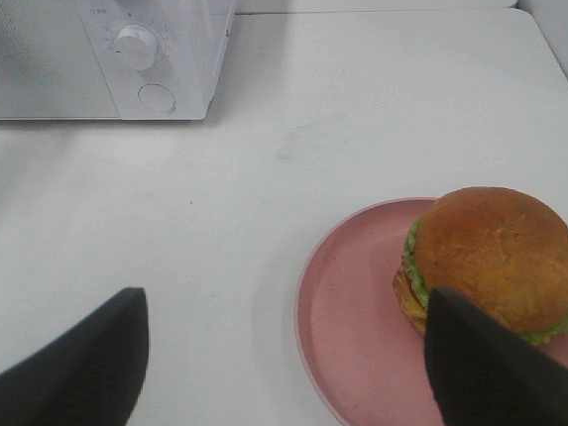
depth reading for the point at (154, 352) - 0.378m.
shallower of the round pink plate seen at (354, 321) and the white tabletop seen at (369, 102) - The round pink plate.
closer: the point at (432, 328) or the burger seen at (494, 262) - The point at (432, 328).
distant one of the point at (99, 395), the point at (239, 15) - The point at (239, 15).
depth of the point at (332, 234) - 0.403m.
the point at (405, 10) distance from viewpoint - 0.680m.
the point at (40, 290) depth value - 0.418m.
